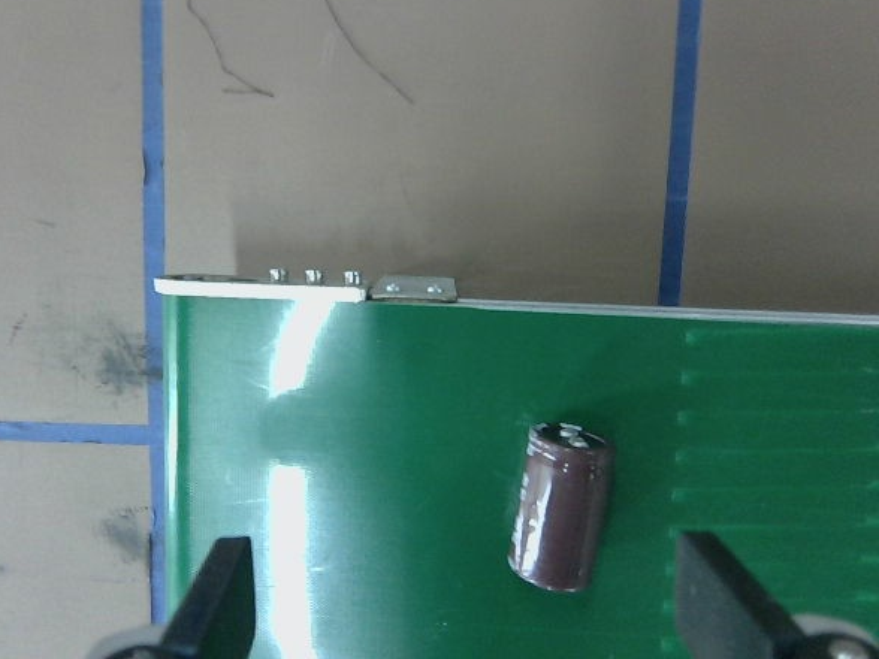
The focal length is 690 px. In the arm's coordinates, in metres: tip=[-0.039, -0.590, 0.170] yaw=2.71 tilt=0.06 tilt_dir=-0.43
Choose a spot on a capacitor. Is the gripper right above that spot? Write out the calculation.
Capacitor: at (568, 472)
Where the gripper would land: (454, 424)
Gap right in the picture ≈ 0.041 m
Gap up in the picture ≈ -0.014 m
Picture right, in the arm's axes = (cos(yaw), sin(yaw)) = (cos(2.71), sin(2.71)) = (-0.908, 0.418)
Picture up, in the arm's axes = (-sin(yaw), cos(yaw)) = (-0.418, -0.908)
Move = gap right * picture right + gap up * picture up = 0.041 * (-0.908, 0.418) + (-0.014) * (-0.418, -0.908) = (-0.031, 0.030) m
New position = tip + move = (-0.039, -0.590) + (-0.031, 0.030) = (-0.070, -0.560) m
Length of the move = sqrt((-0.031)^2 + 0.030^2) = 0.043 m
Lined up (within 0.02 m)? 0.043 >= 0.02, so no
